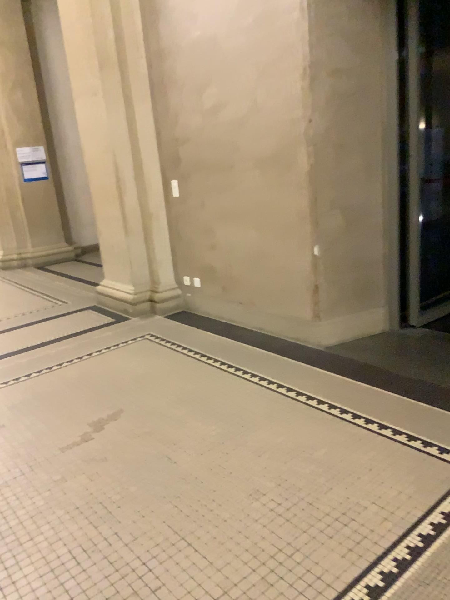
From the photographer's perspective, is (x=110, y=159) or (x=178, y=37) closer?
(x=178, y=37)

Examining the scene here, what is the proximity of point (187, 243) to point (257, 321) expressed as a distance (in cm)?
104

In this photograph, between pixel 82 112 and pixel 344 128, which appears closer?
pixel 344 128

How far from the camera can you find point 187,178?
4320 mm

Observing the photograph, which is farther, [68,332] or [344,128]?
[68,332]

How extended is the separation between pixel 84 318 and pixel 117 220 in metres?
0.99

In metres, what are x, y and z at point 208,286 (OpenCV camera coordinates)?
(-0.14, -0.07, 4.48)

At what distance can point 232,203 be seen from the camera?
3.94 metres

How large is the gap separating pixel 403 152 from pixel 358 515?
8.45 ft

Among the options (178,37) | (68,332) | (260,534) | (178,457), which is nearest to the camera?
(260,534)

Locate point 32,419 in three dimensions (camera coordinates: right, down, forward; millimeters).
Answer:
(-1129, 745, 2957)

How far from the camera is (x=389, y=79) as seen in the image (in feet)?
11.1

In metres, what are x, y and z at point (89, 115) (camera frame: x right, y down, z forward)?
(-1.24, -1.64, 4.61)

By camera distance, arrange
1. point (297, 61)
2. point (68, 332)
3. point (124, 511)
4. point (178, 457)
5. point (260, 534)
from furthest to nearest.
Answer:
point (68, 332) → point (297, 61) → point (178, 457) → point (124, 511) → point (260, 534)

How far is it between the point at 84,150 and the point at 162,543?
3849mm

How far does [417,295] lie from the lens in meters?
3.81

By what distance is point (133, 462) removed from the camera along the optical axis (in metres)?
2.43

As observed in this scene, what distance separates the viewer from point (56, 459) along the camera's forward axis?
252 centimetres

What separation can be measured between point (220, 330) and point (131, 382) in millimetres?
1029

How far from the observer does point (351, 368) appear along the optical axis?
3.23 metres

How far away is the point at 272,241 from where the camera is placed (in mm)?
3711

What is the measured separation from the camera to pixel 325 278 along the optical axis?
11.7ft

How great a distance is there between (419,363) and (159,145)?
288 centimetres
